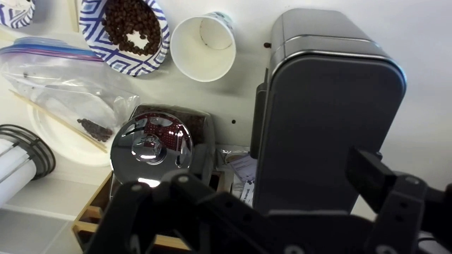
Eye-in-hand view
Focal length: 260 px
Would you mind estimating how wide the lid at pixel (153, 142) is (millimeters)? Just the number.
124

